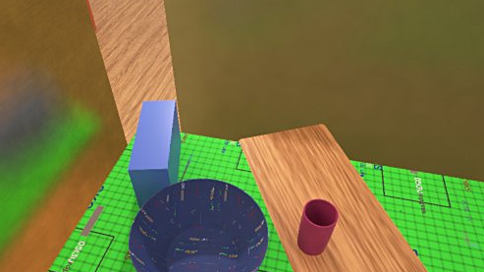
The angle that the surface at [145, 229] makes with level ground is 62 degrees.
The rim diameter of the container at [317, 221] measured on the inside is 53 mm.
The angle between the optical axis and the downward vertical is 47 degrees.
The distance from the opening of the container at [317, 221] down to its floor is 91 mm.
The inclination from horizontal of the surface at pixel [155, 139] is 0 degrees.
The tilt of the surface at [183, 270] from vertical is 90 degrees.
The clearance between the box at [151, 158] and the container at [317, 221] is 244 mm.
